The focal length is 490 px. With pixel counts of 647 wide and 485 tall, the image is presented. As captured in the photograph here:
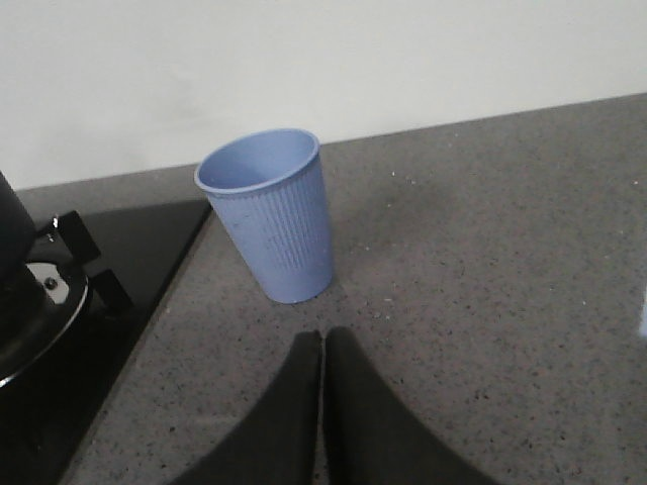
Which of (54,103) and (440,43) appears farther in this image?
(54,103)

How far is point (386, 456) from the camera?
0.063m

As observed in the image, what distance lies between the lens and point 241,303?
369 mm

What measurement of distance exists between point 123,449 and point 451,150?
14.58 inches

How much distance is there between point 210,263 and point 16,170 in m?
0.385

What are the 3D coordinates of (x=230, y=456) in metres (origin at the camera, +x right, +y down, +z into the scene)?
(-0.012, 0.028, 0.062)

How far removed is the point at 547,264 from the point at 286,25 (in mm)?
337

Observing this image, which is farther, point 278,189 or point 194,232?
point 194,232

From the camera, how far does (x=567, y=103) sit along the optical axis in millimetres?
511

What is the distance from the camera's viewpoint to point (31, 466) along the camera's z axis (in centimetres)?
28.5

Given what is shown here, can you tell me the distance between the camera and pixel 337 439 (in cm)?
7.7

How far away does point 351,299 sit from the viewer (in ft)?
1.130

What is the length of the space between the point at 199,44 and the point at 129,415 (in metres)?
0.372

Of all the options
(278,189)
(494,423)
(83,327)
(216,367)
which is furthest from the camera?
(83,327)

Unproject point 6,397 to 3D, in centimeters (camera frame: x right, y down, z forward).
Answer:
(-21.6, 11.1, 33.5)

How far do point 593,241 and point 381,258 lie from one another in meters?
0.145

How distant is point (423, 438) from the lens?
66 millimetres

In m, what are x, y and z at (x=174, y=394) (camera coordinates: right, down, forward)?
(-0.096, 0.102, 0.313)

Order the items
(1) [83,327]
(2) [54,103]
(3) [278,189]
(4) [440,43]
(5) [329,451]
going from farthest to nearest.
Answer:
(2) [54,103], (4) [440,43], (1) [83,327], (3) [278,189], (5) [329,451]

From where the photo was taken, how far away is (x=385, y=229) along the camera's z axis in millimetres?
403

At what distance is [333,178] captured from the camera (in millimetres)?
491

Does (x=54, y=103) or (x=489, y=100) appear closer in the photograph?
(x=489, y=100)

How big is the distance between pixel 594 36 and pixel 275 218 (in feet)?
1.243
